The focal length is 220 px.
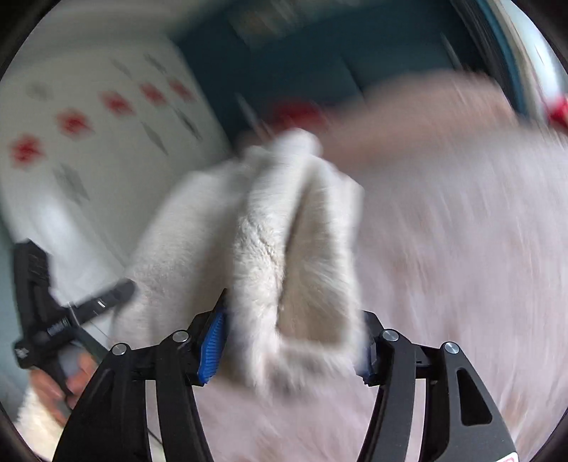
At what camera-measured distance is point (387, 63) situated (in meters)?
1.131

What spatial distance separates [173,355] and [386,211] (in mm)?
556

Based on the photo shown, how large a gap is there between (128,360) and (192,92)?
2.341 m

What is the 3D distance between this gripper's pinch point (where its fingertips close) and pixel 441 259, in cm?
31.4

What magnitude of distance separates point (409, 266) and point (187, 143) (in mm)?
1837

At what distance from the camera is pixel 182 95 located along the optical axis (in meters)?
1.571

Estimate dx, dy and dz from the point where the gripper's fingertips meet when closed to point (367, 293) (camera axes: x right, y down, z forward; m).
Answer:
(0.132, 0.049, 0.198)

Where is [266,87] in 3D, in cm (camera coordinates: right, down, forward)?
(-15.2, -127.6, 154.1)

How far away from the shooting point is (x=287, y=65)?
1.382 meters

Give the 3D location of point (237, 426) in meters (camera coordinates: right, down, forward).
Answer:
(-0.063, 0.253, 0.213)

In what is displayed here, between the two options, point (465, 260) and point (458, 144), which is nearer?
point (465, 260)

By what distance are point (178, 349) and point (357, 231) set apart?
48.8 cm

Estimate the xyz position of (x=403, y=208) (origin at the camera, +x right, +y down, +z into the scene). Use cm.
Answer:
(29.9, -7.8, 49.2)

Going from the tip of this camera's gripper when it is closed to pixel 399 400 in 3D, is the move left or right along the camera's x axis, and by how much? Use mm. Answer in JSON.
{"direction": "right", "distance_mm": 30}

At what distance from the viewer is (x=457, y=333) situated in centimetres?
19.6

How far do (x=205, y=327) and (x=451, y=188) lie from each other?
0.635m

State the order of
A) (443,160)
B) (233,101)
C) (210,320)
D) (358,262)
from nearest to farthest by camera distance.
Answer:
(210,320) < (358,262) < (443,160) < (233,101)

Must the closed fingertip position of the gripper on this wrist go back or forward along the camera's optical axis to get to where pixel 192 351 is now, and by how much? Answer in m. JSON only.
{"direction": "back", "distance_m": 0.061}

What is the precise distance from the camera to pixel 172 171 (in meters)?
1.448

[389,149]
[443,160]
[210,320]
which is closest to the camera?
[210,320]

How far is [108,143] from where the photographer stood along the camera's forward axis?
97.0 centimetres

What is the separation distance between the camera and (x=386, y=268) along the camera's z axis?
0.348 metres

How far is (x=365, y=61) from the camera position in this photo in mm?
1185

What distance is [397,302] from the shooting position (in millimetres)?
285

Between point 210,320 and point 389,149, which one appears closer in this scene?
point 210,320

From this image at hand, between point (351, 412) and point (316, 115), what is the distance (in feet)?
4.660

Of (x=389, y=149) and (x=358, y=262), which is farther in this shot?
(x=389, y=149)
